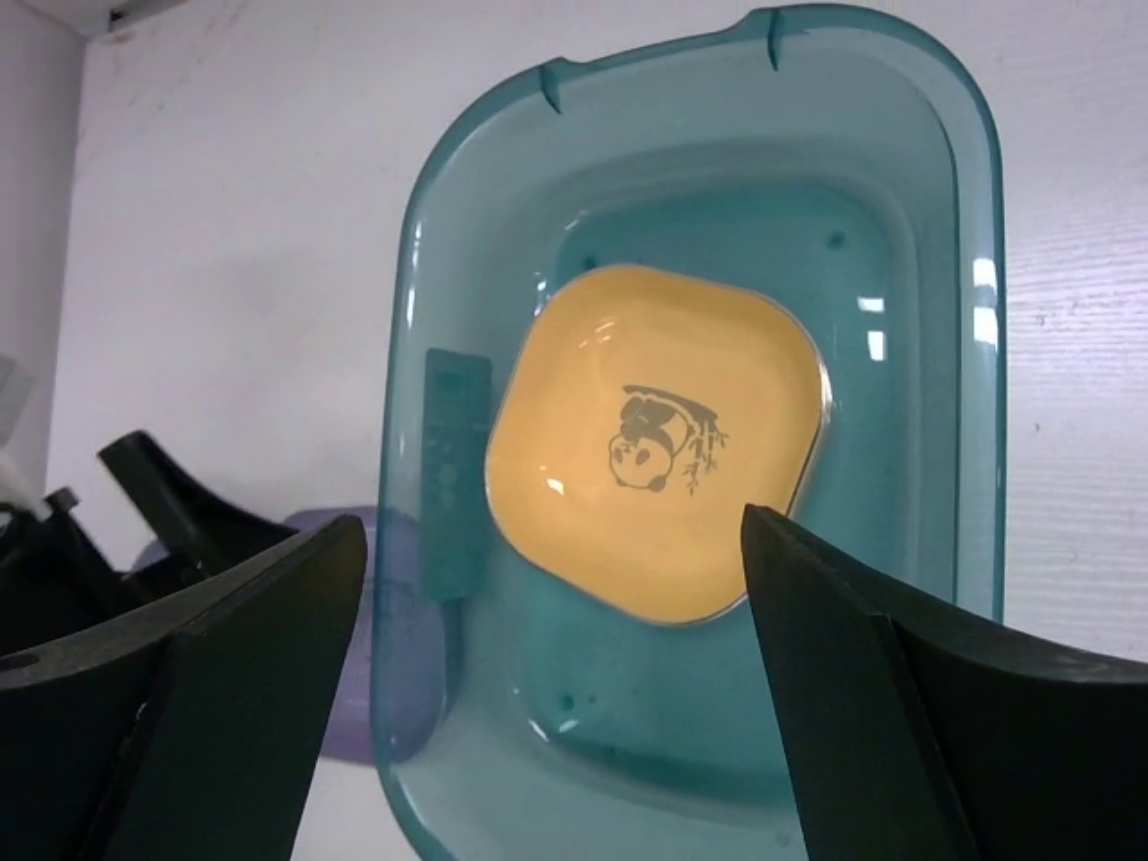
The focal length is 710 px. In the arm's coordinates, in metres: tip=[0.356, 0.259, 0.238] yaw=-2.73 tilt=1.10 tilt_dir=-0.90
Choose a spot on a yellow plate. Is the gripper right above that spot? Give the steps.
Yellow plate: at (668, 399)
Spot straight below the gripper: (769, 539)
Offset right in the image ~ -0.038 m
Offset up in the image ~ 0.066 m
Image right, in the arm's axes = (cos(yaw), sin(yaw)) = (cos(-2.73), sin(-2.73)) = (-0.916, -0.400)
Image up, in the arm's axes = (-sin(yaw), cos(yaw)) = (0.400, -0.916)
Move = offset right * image right + offset up * image up = -0.038 * (-0.916, -0.400) + 0.066 * (0.400, -0.916) = (0.061, -0.045) m
Target = tip + move = (0.356, 0.259) + (0.061, -0.045) = (0.417, 0.214) m
Distance to move = sqrt(0.061**2 + (-0.045)**2) = 0.076 m
Lined up (within 0.02 m)? 0.076 >= 0.02, so no
